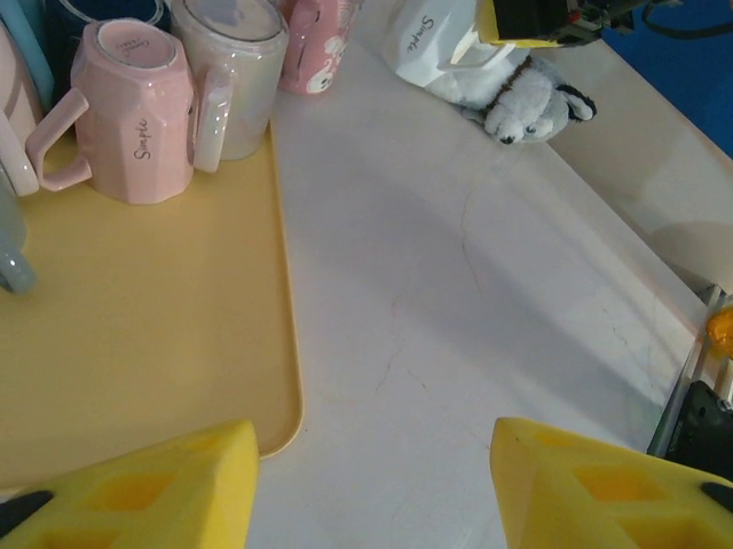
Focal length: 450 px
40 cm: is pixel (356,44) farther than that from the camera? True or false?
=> True
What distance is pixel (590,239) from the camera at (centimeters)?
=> 57.9 cm
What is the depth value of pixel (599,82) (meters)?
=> 0.625 m
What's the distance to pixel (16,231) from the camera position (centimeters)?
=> 29.1 cm
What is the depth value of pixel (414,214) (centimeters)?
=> 47.1 cm
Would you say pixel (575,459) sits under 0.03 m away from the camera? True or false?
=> False
